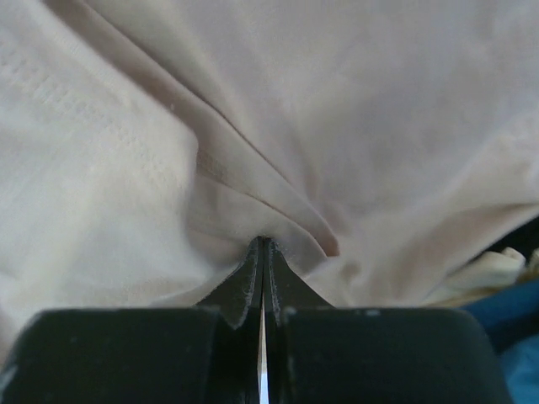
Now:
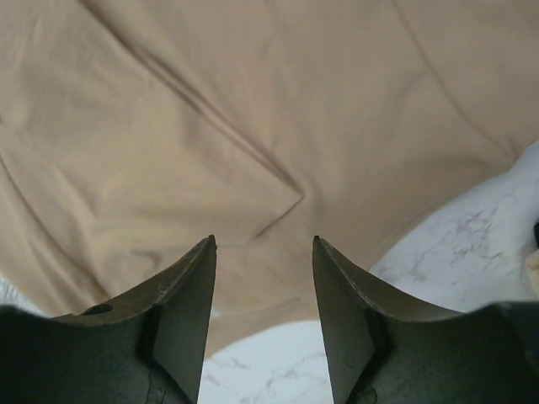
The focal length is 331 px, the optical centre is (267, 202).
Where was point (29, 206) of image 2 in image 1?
out of view
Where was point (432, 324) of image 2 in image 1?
on the gripper
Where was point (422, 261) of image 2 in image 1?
hidden
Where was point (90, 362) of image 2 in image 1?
on the gripper
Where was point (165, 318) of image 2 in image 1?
on the gripper
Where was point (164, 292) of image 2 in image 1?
on the gripper
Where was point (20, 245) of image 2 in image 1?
out of view
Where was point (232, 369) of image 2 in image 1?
out of view
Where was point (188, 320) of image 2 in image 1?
on the gripper
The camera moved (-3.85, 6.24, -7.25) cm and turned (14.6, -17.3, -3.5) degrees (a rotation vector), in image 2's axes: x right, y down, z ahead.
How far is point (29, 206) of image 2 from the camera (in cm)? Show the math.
Match in image 1: out of view, so can't triangulate
Depth by eye ≈ 24.0 cm
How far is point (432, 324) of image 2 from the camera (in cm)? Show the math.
Match in image 1: it moves with the camera, so can't triangulate
Depth by eye ≈ 4.2 cm
